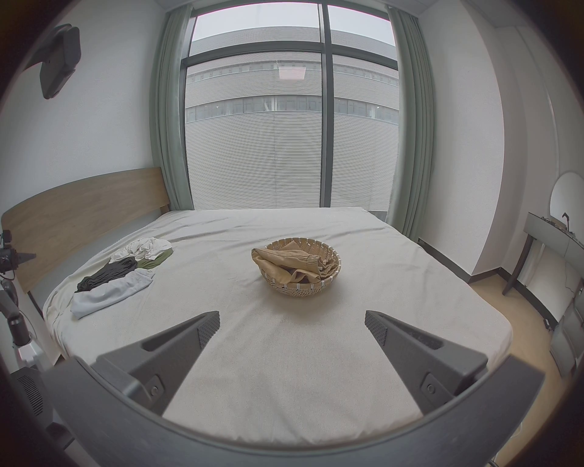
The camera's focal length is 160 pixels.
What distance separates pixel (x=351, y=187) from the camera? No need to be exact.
140 cm
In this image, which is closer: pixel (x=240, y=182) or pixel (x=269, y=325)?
pixel (x=269, y=325)
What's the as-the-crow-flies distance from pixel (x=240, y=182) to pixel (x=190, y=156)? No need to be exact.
62 cm
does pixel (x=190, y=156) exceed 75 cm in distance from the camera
yep
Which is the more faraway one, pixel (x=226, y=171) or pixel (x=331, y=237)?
pixel (x=226, y=171)
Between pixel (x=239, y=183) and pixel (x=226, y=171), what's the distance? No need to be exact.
17 cm
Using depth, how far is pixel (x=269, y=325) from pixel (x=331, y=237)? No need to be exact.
58 cm
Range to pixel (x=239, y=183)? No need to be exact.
146 cm
